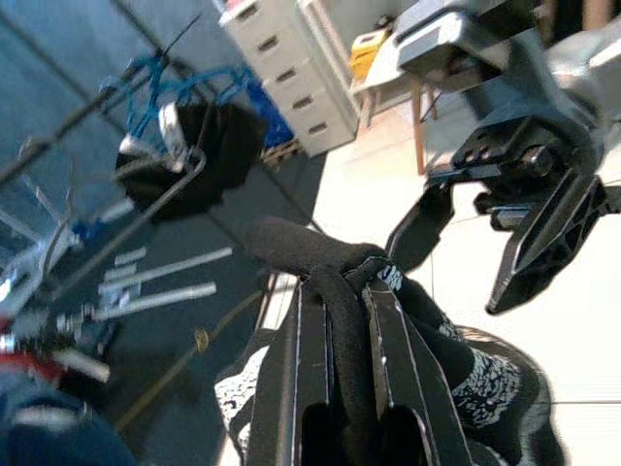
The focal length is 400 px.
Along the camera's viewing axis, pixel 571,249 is 164 mm out.
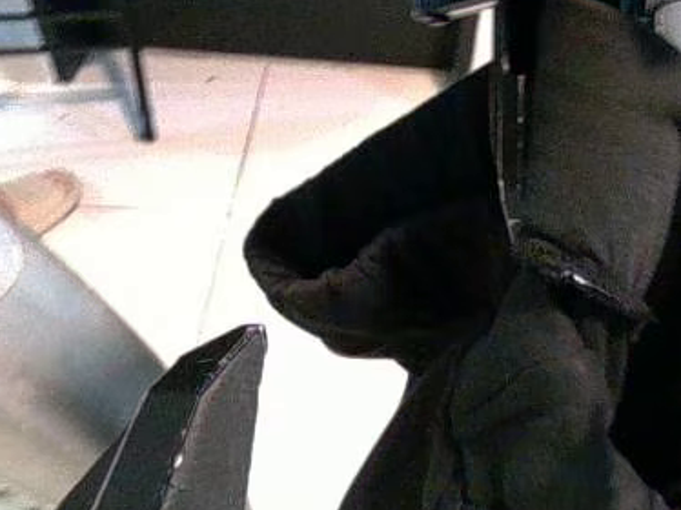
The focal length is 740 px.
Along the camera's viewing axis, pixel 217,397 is 95 mm out.
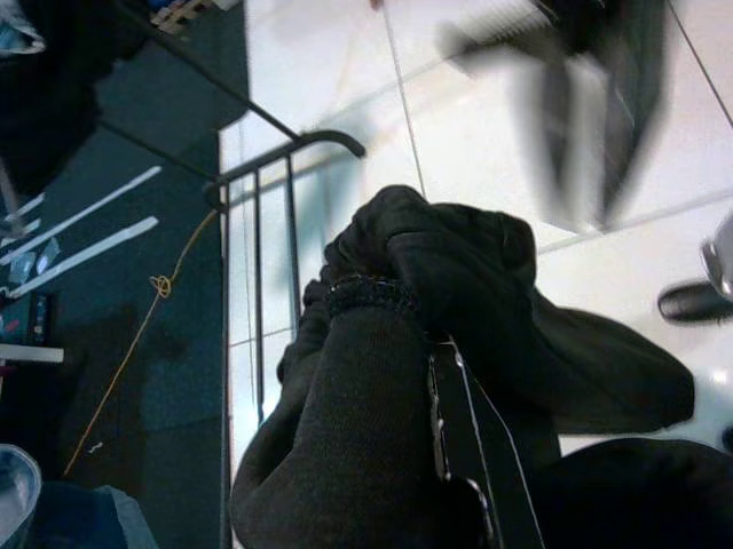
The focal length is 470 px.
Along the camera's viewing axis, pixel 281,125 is 1049 mm out.
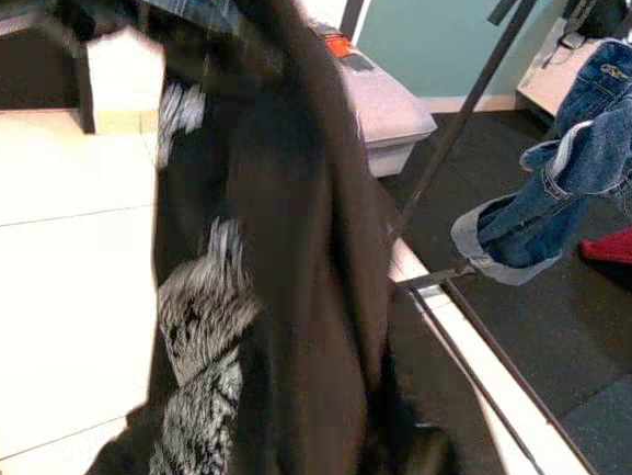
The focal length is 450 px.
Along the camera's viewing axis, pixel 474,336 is 1119 mm out.
